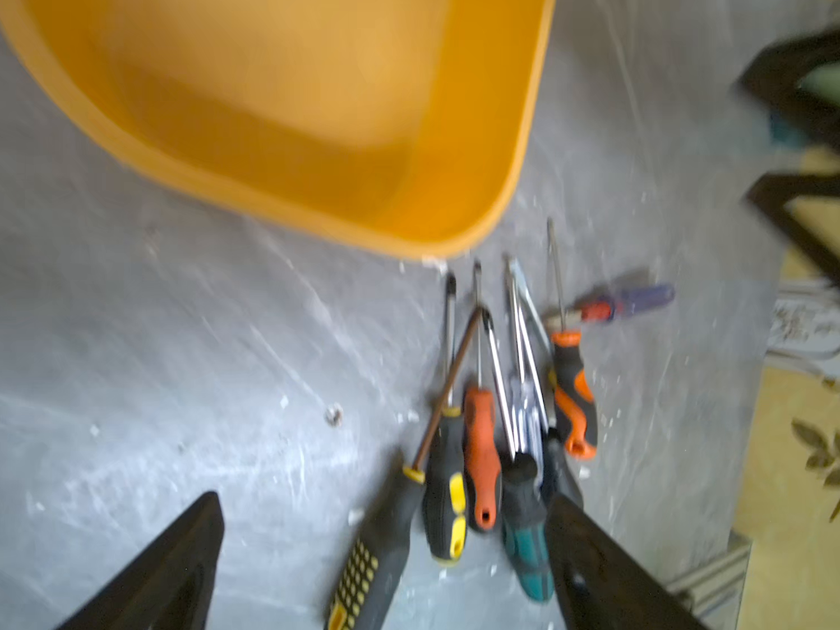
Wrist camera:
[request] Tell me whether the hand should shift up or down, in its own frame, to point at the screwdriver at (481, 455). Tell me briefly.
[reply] The gripper should go down.
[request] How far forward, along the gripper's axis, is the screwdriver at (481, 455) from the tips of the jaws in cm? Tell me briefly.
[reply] Something like 11.0 cm.
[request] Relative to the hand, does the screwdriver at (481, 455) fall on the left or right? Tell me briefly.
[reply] Right!
